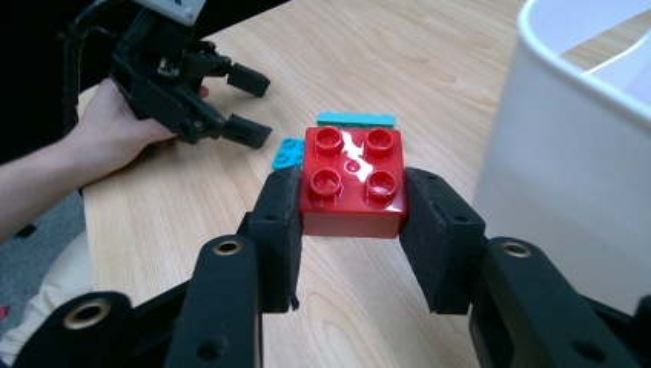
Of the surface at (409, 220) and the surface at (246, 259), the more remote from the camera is the surface at (409, 220).
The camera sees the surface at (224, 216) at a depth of 10.7 inches.
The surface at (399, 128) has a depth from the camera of 11.8 inches.
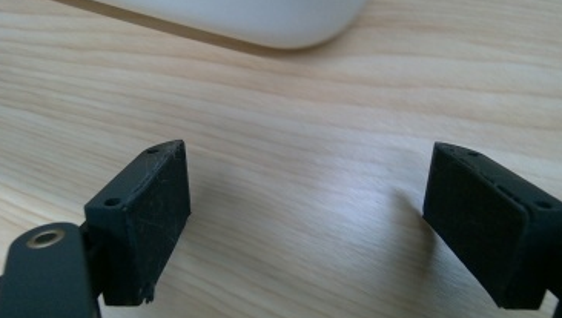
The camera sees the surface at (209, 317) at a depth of 3.6 inches.
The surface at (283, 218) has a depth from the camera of 4.1 inches.
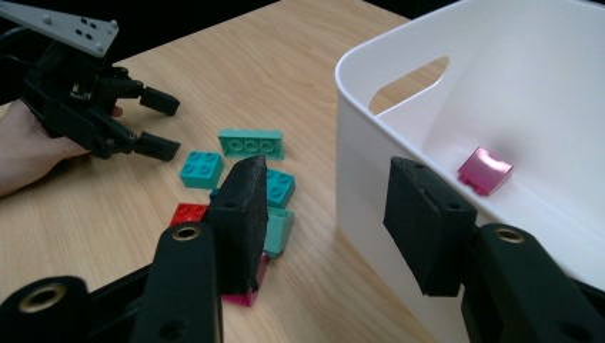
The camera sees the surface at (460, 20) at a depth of 8.4 inches.
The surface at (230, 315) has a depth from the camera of 9.0 inches.
